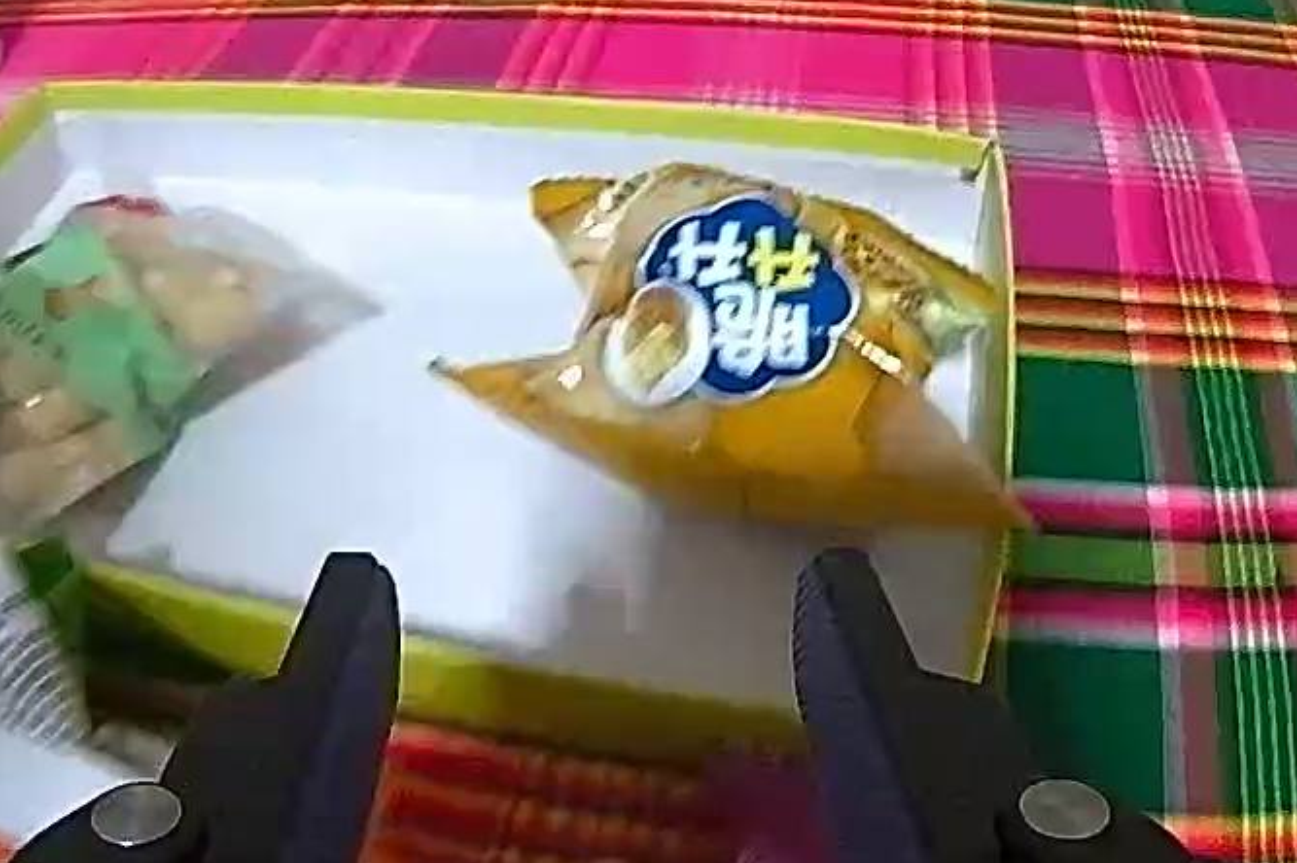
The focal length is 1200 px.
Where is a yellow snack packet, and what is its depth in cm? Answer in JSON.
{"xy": [757, 341], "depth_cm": 19.5}
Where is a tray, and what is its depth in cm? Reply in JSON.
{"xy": [584, 613], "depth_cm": 22.6}
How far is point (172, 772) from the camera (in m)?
0.08
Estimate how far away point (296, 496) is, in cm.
25.4
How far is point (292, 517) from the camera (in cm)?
24.9
